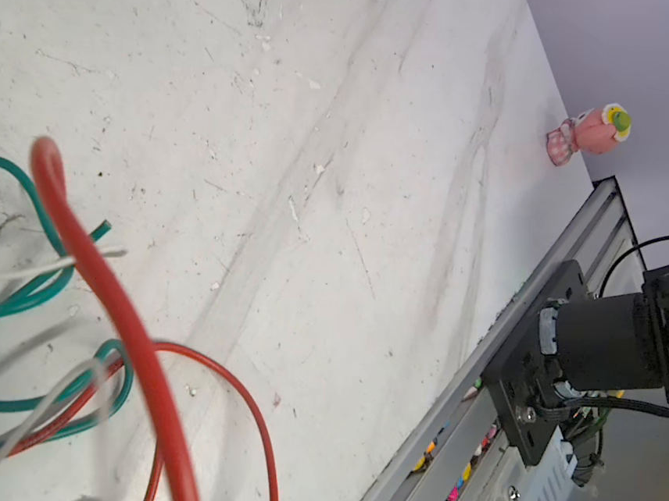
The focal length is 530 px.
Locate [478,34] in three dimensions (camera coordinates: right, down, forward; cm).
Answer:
(11.3, -16.8, 48.7)

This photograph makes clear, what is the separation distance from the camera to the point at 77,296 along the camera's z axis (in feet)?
0.549

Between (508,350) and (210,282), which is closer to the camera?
(210,282)

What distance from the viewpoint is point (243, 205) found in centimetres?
23.7

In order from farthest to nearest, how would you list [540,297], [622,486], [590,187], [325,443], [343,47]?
[590,187] → [622,486] → [540,297] → [343,47] → [325,443]

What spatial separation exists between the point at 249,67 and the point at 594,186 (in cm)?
54.0

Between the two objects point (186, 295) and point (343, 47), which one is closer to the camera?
point (186, 295)

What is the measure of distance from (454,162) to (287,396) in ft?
0.761

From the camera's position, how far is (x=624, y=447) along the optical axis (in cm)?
52.9

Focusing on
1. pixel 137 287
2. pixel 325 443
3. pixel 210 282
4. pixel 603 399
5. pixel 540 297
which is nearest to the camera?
pixel 137 287

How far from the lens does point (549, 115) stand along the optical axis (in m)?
0.580

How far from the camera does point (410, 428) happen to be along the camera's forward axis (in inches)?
11.73

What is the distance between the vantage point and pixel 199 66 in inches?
9.23

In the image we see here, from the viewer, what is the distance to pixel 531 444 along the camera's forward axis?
1.273 feet

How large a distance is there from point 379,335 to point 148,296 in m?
0.142

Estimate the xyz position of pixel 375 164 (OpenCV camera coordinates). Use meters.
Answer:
(0.020, -0.047, 0.326)

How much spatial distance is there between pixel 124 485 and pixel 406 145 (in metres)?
0.261

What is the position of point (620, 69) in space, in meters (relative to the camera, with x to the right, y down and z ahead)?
(0.294, -0.180, 0.657)

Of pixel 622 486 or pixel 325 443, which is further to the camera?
pixel 622 486

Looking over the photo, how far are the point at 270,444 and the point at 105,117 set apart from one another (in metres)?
0.141

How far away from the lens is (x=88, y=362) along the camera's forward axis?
0.165m

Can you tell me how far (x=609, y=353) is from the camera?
39.7 centimetres

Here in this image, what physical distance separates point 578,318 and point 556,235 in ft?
0.398
